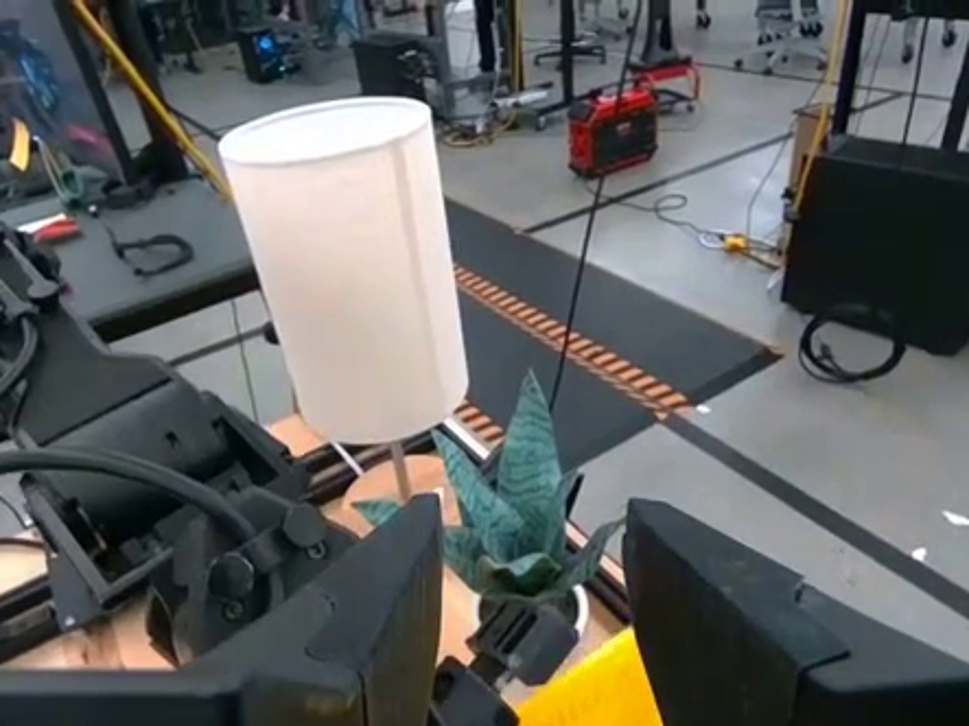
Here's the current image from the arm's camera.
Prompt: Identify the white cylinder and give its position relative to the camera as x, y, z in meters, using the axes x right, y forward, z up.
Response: (-0.091, 0.513, 0.095)

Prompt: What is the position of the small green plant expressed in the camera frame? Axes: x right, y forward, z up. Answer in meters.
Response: (0.038, 0.531, -0.081)

